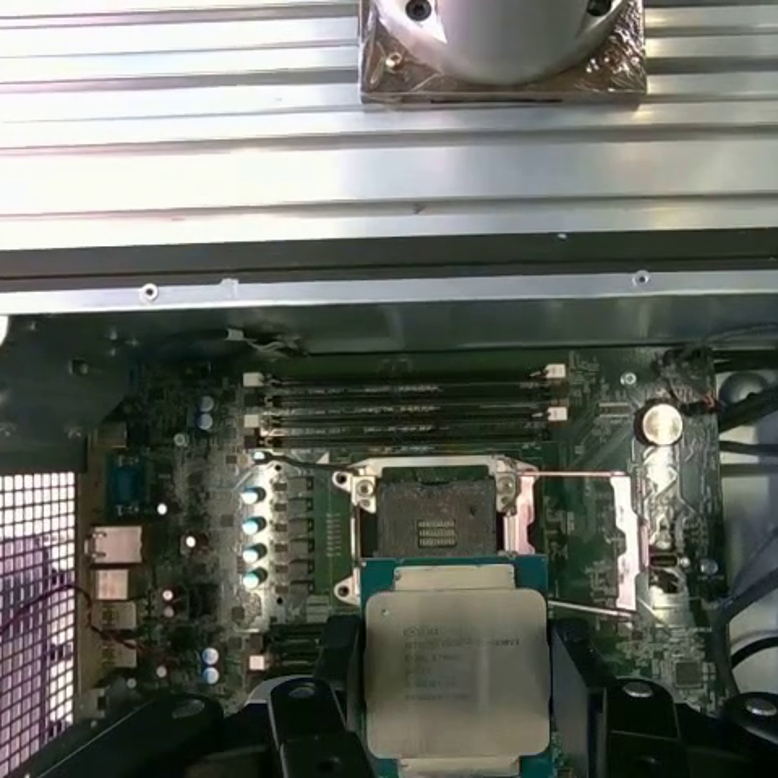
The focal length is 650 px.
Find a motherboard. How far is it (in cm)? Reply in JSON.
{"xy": [250, 485], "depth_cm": 32.5}
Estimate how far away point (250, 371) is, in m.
0.324
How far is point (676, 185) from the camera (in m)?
0.354
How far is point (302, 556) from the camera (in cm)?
31.9
